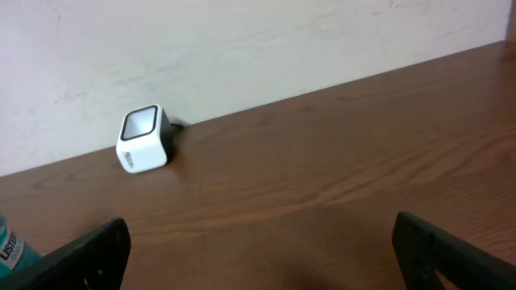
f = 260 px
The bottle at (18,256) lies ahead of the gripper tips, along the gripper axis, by 128 mm.
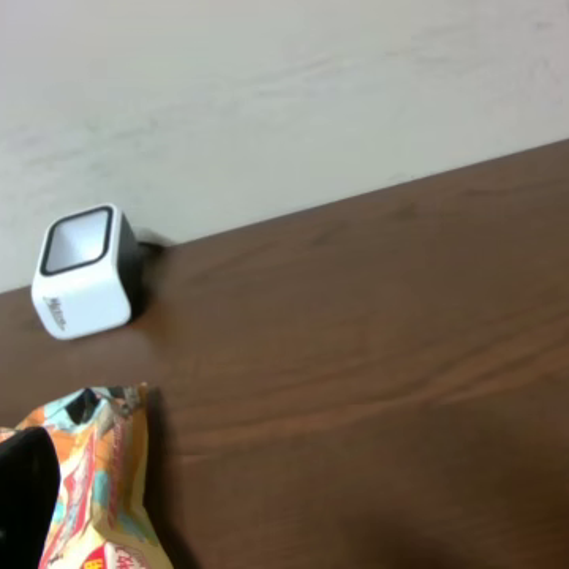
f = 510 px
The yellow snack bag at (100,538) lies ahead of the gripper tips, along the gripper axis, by 81 mm.
